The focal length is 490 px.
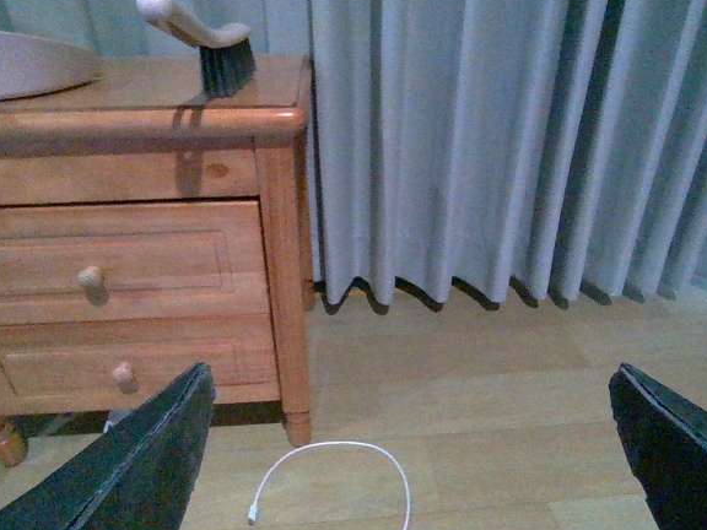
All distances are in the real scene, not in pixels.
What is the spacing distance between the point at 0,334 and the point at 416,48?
69.4 centimetres

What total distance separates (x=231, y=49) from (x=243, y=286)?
10.59 inches

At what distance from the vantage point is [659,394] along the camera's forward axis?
8.5 cm

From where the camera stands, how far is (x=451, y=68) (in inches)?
31.00

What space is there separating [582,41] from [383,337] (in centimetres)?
64.1

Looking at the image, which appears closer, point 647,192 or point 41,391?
point 41,391

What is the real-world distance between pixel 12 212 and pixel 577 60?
779mm

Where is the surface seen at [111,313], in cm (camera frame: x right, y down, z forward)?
(-27.6, 5.5, 56.2)

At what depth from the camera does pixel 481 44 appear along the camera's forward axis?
0.768 meters

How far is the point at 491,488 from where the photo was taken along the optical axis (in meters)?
0.698

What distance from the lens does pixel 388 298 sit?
38.27 inches

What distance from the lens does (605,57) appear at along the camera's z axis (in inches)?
29.88

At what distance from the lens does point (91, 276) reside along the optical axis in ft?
1.727

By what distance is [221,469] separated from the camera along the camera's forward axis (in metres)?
0.723

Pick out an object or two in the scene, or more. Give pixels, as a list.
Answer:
- loose white cable (408, 497)

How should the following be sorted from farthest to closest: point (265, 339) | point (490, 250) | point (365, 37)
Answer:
point (490, 250)
point (365, 37)
point (265, 339)

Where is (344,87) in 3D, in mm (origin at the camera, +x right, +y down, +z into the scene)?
(-14, -281, 778)
